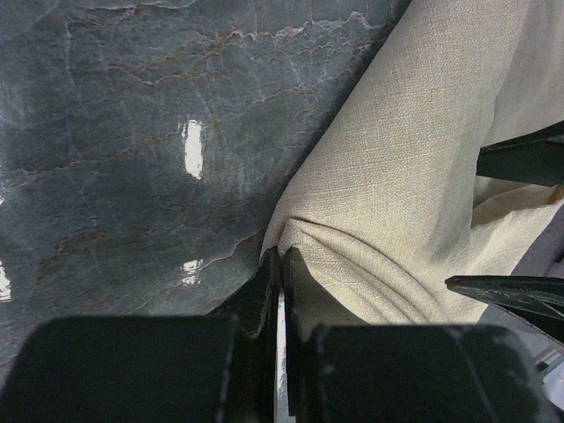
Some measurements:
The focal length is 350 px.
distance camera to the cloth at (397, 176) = 6.0 in.
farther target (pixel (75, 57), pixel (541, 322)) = Pixel (541, 322).
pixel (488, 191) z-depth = 9.3 in.
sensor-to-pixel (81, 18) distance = 3.7 in.
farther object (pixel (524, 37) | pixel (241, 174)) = Pixel (524, 37).
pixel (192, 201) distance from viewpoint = 5.3 in.
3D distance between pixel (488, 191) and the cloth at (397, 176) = 4.9 in.
